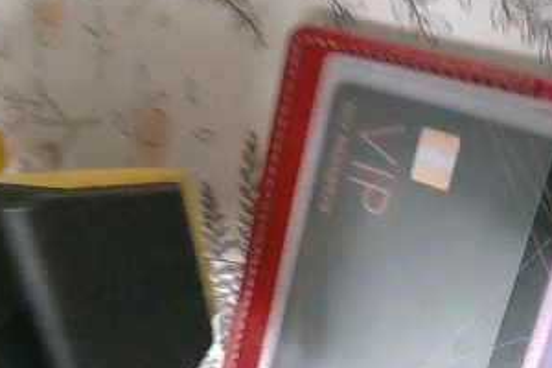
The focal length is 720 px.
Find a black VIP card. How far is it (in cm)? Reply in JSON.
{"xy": [438, 205], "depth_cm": 14.4}
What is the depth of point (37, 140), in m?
0.24
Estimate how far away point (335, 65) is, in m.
0.15
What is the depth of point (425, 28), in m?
0.15
